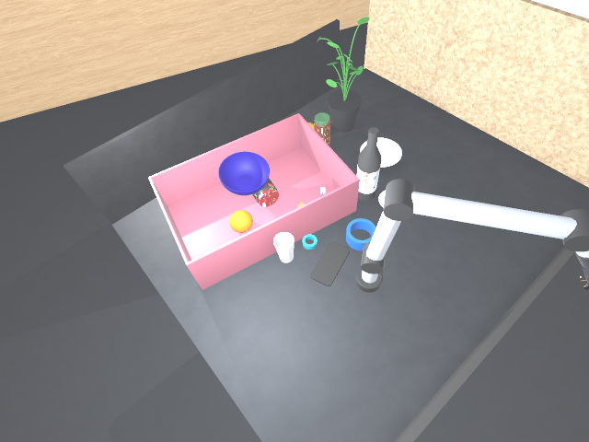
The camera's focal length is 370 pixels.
Input: Judging by depth only, is the jar near <323, 126> nearer to the viewer than the cup near <284, 242>? (Y/N)
Output: N.
Input: How far back from pixel <382, 264> is pixel <352, 179> along the optical axis? Tell me briefly.
Output: Something like 0.21 m.
Input: what is distance between the bowl near <244, 173> and the cup near <284, 242>
Tell me briefly.
Output: Looks like 0.31 m.
Input: Pixel <382, 264> to the jar near <323, 126>, how far? Answer in a sentence.
Output: I get 0.64 m.
Input: Is pixel <213, 168> less than 3 m away from where the picture was taken? (Y/N)
Output: Y.
